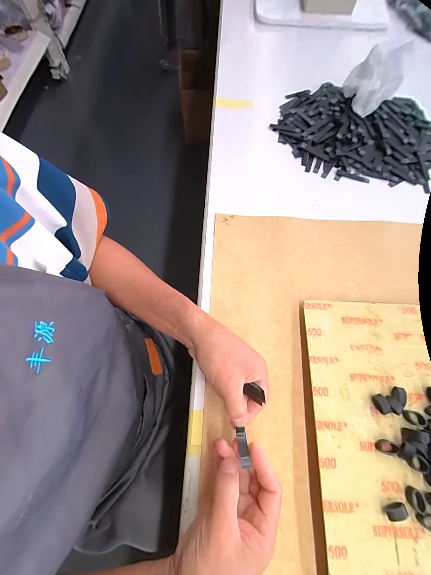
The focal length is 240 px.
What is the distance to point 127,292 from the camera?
30.5cm

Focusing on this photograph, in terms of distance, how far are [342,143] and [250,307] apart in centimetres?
34.1

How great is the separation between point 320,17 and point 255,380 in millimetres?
777

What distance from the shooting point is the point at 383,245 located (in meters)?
0.378

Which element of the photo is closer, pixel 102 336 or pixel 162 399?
pixel 102 336

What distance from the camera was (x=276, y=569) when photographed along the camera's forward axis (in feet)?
0.803

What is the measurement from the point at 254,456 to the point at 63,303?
0.233m

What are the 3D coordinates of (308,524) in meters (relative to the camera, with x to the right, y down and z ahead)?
(0.103, 0.261, 0.264)

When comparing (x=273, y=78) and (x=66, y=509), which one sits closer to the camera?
(x=66, y=509)

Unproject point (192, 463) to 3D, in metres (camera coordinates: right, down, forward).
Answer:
(-0.026, 0.203, 0.277)

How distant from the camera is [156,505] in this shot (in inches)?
14.50

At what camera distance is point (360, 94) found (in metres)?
0.418

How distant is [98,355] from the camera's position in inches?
9.93

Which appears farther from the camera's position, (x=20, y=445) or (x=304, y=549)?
(x=304, y=549)

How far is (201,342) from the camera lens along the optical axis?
25.2cm

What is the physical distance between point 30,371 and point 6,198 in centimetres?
13.3

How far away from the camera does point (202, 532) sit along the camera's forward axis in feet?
0.672

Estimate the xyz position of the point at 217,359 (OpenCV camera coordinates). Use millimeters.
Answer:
(2, 73, 242)

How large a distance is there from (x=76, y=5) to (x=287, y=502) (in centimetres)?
226.1

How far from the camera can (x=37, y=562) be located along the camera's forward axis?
0.599 feet

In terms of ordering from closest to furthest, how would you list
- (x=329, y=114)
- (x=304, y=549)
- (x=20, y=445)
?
(x=20, y=445) → (x=304, y=549) → (x=329, y=114)

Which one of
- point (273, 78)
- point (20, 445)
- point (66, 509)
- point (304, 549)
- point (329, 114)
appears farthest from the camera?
point (273, 78)

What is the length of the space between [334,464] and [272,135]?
52.6 cm
